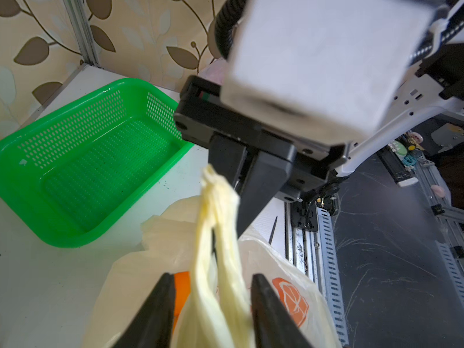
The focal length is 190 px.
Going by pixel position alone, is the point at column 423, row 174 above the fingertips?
Yes.

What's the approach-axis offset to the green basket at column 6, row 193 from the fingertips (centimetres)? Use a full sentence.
Measured along the approach axis, the fingertips are short of the green basket at column 6, row 193 by 21.9 cm.

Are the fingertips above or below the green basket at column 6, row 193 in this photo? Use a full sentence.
The fingertips appear below the green basket at column 6, row 193 in the photo.

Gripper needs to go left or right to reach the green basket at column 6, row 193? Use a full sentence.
With respect to the fingers, the green basket at column 6, row 193 is located on the left.

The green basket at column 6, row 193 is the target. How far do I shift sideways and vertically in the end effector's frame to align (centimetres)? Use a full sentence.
The sideways and vertical offset from the gripper's axis to the green basket at column 6, row 193 is 35.6 cm left and 9.0 cm down.

